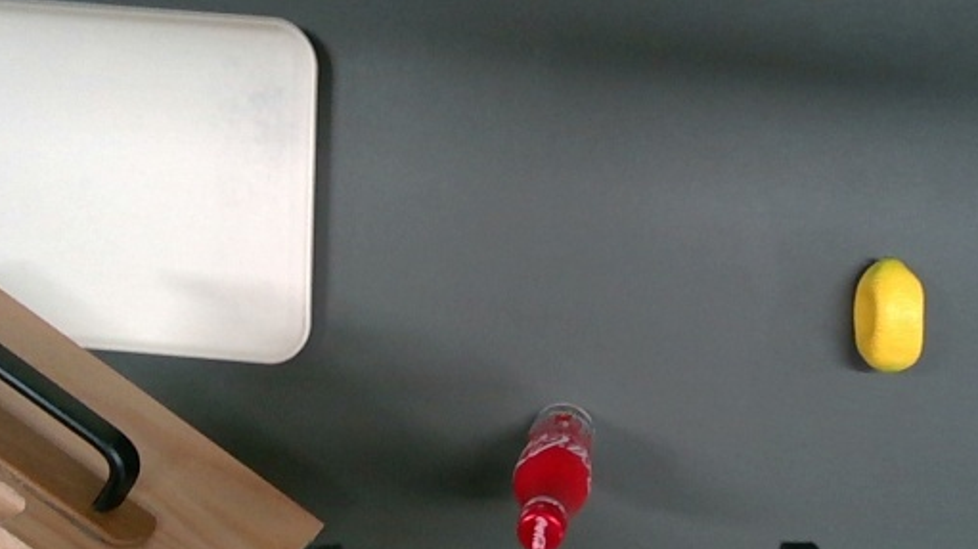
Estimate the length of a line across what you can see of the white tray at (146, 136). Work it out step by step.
Actual size ≈ 27.2 cm
Opposite edges: (137, 350), (150, 11)
Apparent size = √((150 − 137)² + (350 − 11)²) = 339 px
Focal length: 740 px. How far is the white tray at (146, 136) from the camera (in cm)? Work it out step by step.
Depth = focal length × actual size ÷ apparent size = 740 × 27.2 ÷ 339 = 59.4 cm
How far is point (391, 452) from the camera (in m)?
0.618
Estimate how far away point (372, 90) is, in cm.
57.8
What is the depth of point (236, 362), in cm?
61.0
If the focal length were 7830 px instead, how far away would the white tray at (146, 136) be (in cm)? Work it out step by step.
Depth = focal length × actual size ÷ apparent size = 7830 × 27.2 ÷ 339 = 628.2 cm
